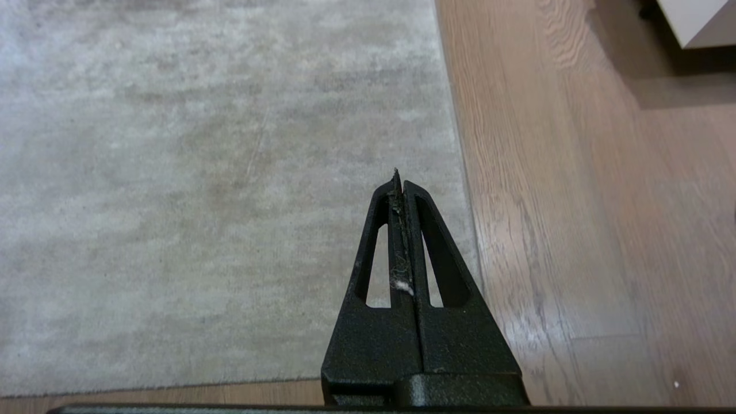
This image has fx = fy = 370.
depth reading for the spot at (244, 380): 67.1 cm
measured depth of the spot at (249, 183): 81.5 cm
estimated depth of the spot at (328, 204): 78.7 cm
